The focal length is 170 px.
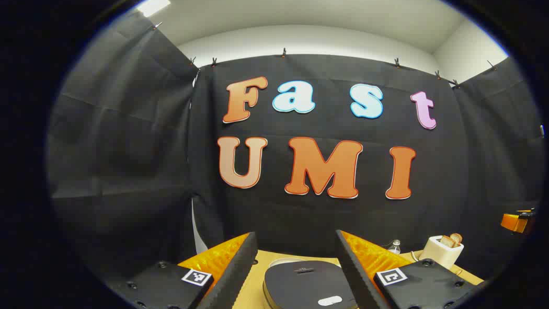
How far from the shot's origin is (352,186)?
0.73 m

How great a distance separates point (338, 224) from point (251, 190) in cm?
50.4

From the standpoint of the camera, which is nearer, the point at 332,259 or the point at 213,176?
the point at 332,259

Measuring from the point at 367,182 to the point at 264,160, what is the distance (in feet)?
1.78

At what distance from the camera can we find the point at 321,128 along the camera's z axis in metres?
0.81

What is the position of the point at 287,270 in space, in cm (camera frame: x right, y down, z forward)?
(2.6, 37.6, 36.8)

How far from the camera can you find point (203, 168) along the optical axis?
1.01 m

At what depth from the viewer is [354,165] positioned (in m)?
0.74

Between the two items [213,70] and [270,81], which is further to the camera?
[213,70]

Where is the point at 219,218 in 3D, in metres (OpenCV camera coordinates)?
(-0.390, 0.495, 1.035)

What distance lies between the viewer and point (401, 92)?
2.330ft

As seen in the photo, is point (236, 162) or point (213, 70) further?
point (213, 70)

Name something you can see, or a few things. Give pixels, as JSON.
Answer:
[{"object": "toaster", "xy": [442, 251]}, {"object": "rice cooker", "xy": [308, 291]}, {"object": "white oval button", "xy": [330, 300]}]

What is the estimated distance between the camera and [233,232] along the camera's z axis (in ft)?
3.15

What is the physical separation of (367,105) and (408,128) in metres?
0.27

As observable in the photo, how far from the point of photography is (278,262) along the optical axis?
2.073 ft

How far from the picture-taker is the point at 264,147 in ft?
2.85

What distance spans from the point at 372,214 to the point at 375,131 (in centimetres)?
48.8
